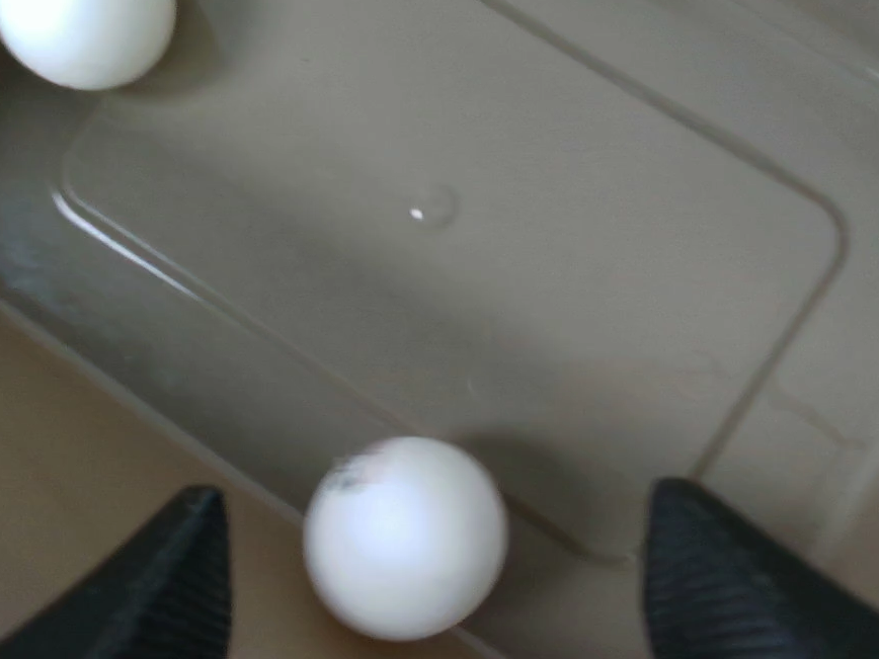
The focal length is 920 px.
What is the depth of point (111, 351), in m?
0.227
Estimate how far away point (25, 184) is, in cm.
23.2
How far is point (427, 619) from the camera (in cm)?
17.7
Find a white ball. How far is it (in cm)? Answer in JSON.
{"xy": [404, 528], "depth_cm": 17.7}
